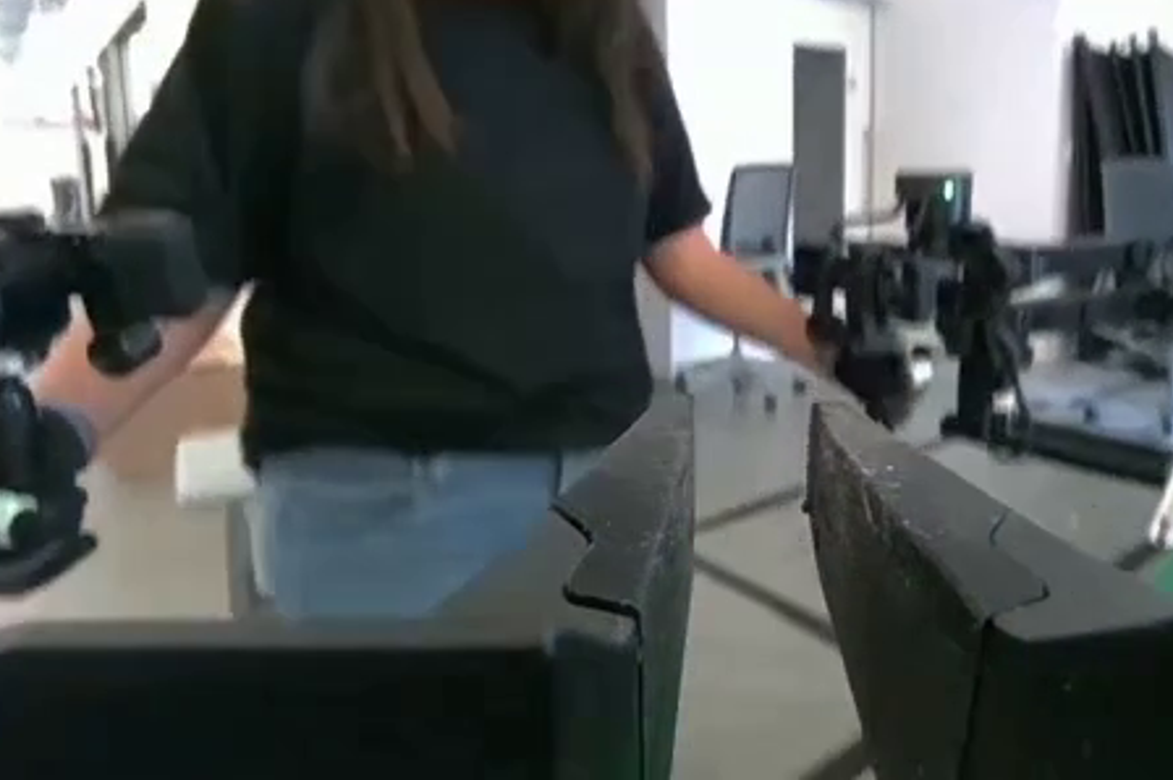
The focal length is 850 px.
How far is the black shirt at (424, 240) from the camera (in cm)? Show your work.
Physical size ≈ 40.5 cm
Edges: (129, 147), (635, 308)
Apparent size = √((635 - 129)² + (308 - 147)²) = 531 px
Distance from the camera = focal length × physical size / apparent size = 850 × 40.5 / 531 = 64.8 cm
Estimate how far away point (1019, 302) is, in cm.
90.1
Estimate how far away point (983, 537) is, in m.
0.07
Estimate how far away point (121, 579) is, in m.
2.58
